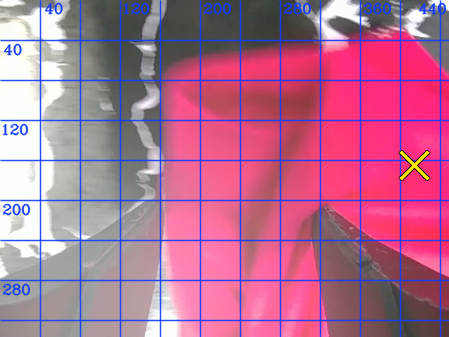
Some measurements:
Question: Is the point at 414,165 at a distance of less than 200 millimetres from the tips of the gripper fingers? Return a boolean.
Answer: true

